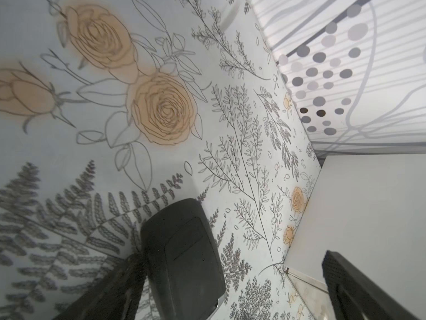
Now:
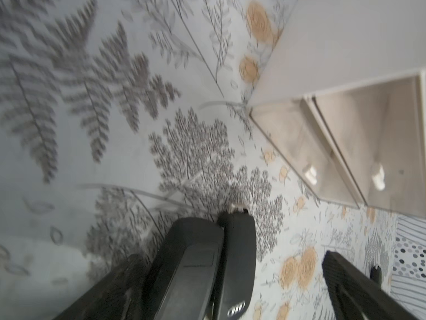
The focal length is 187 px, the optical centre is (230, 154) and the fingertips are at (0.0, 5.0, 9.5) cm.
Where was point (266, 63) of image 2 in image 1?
[299, 224]
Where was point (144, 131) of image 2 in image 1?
[229, 302]
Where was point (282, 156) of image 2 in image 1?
[299, 296]
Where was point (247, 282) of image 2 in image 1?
out of view
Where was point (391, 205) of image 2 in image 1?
out of view
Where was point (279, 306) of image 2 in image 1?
out of view
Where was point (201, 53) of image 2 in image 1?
[265, 234]
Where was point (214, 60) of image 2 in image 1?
[271, 236]
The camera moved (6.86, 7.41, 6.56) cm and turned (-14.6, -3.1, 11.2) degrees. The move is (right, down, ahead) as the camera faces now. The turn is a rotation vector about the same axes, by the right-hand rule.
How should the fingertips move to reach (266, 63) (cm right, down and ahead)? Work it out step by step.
Match in image 1: (299, 224)
Lens distortion: small, but non-square pixels can throw off triangulation
Depth by eye ≈ 15.7 cm
Right of the camera ≈ 3.1 cm
Down from the camera ≈ -7.2 cm
From the fingertips = (right, down, depth) - fingertips = (3.1, -7.2, 15.7) - (0.0, 5.0, 9.5) = (3.1, -12.2, 6.2) cm
Between the fingers? no
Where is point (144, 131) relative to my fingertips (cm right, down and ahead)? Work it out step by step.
Match in image 1: (229, 302)
Lens distortion: small
Without the rotation = (229, 302) rotated by (14.6, 3.1, -11.2) degrees = (259, 234)
Shift in x = 259 - 144 = 115 px
Pixels from centre = 259 - 230 = 29 px
Depth = (focal length × move right - pixels from centre × move ahead) / shift = (187 × 6.86 - 29 × 6.56) / 115 = (1282.82 - 190.24) / 115 = 1092.58 / 115 = 9.5 cm
Right of the camera = (x - centre x) × depth / focal length = (144 - 230) × 9.5 / 187 = -4.4 cm
Down from the camera = (y - centre y) × depth / focal length = (131 - 154) × 9.5 / 187 = -1.2 cm
From the fingertips = (right, down, depth) - fingertips = (-4.4, -1.2, 9.5) - (0.0, 5.0, 9.5) = (-4.4, -6.2, 0.0) cm
Between the fingers? no
